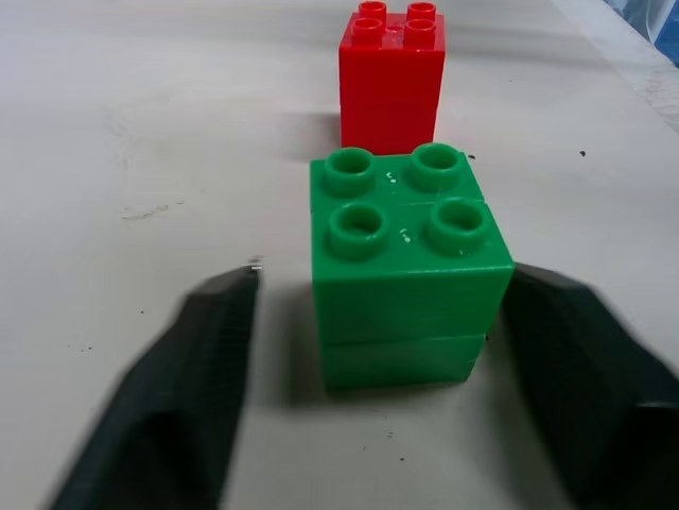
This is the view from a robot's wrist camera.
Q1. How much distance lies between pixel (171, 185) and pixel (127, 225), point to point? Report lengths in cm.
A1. 2.1 centimetres

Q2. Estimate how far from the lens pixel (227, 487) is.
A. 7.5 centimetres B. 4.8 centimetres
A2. A

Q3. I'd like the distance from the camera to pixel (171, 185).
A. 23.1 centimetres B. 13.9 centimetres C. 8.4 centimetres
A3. B

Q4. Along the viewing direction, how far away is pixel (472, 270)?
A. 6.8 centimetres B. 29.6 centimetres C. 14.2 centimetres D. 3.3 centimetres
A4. A

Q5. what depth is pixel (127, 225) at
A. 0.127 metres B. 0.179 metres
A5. A

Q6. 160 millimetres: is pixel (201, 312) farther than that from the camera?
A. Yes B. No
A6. B

